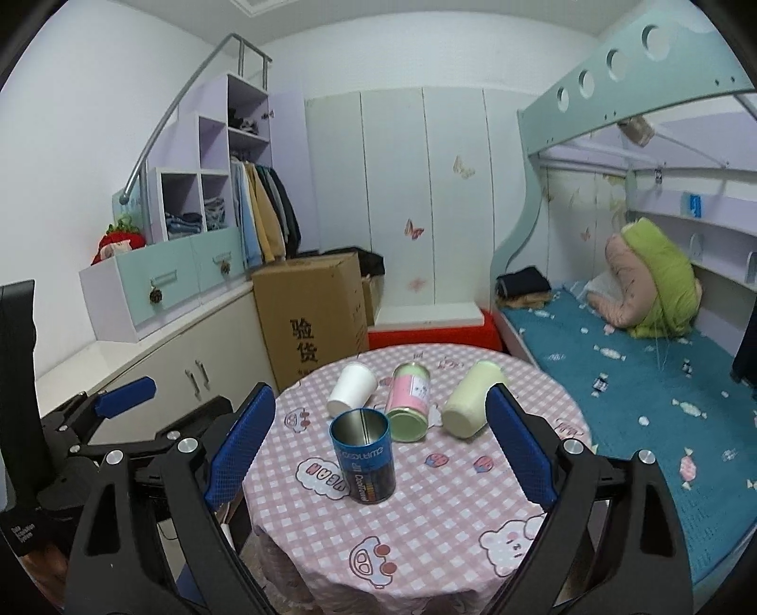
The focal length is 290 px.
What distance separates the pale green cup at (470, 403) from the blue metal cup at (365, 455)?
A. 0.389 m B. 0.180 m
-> B.
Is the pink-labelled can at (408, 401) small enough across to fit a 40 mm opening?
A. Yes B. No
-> B.
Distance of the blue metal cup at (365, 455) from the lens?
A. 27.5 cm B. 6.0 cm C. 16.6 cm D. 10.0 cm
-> A.
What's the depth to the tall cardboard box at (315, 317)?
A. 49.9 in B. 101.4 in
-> A.
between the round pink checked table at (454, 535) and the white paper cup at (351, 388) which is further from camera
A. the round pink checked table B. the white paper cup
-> B.
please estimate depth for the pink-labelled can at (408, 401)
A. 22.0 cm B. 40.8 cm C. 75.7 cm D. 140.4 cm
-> B.
